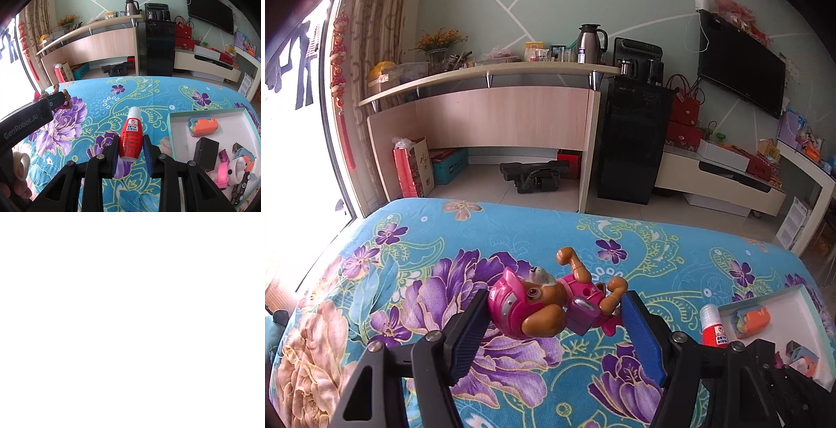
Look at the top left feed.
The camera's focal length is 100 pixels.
distance camera to the turquoise cloth at x=138, y=98 = 253mm
distance camera to the red white-capped bottle at x=130, y=138 = 106mm
the red white-capped bottle at x=130, y=138 grip opening = 26mm
